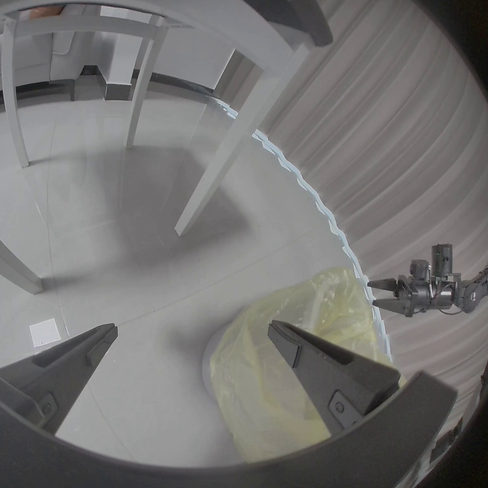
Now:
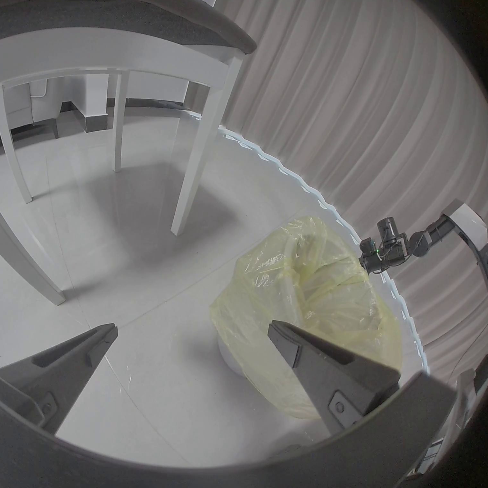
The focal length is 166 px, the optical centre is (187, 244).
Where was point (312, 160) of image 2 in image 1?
[334, 180]
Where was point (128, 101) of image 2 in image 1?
[155, 75]
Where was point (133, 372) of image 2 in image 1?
[105, 382]
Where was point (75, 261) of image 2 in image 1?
[61, 245]
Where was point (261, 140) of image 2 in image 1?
[285, 146]
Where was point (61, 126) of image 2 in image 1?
[79, 89]
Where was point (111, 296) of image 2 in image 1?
[94, 295]
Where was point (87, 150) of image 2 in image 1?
[101, 119]
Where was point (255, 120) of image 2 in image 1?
[285, 125]
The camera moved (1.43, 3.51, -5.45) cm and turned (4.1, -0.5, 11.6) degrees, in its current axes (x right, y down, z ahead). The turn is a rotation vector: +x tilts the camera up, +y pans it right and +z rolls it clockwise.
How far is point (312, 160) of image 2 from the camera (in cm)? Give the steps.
In image 1: (334, 180)
Lens distortion: too large to triangulate
Depth: about 98.7 cm
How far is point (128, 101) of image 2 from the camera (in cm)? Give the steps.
In image 1: (155, 75)
Lens distortion: too large to triangulate
Depth: about 128.7 cm
